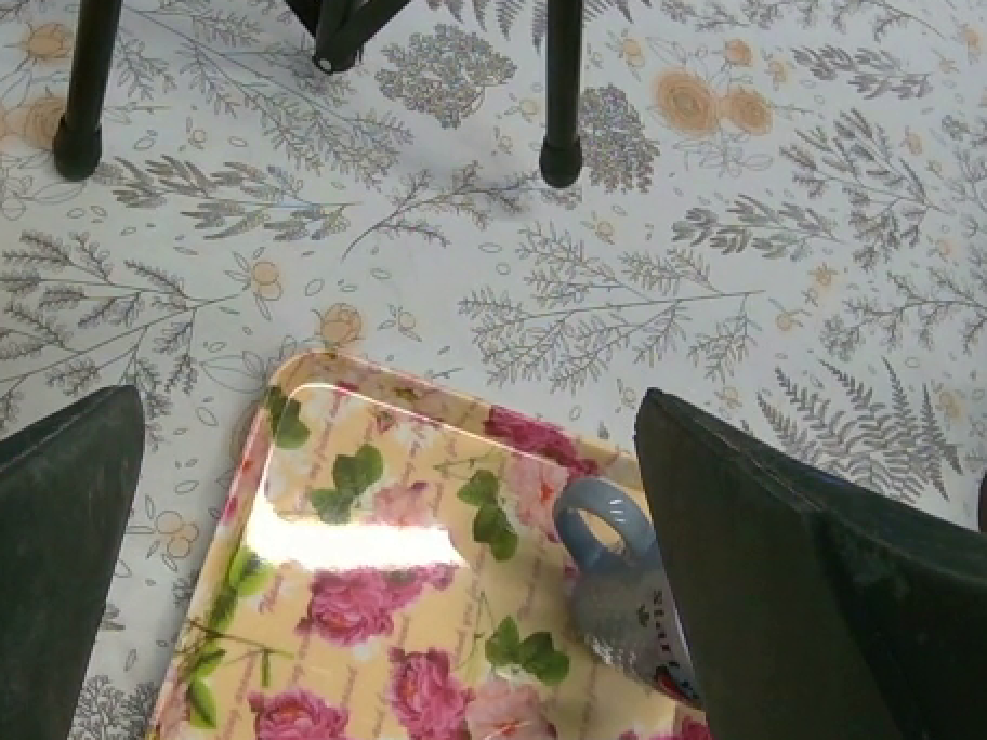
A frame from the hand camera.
Q1. After a 3.3 centimeters push forward along its pointing axis, is the end effector still shy of the floral tray at column 379, row 658?
A) No
B) Yes
A1. A) No

Q2. After a 0.95 centimeters push forward along its pointing axis, is the end effector still shy of the light blue cup at column 624, row 615?
A) Yes
B) No
A2. A) Yes

Q3. The floral tray at column 379, row 658, left or right of the fingertips, and how much?
A3. left by 0.6 centimeters

Q4. Left/right offset of the light blue cup at column 624, row 615 with respect to the end effector?
A) right by 7.8 centimeters
B) left by 7.8 centimeters
A4. A) right by 7.8 centimeters

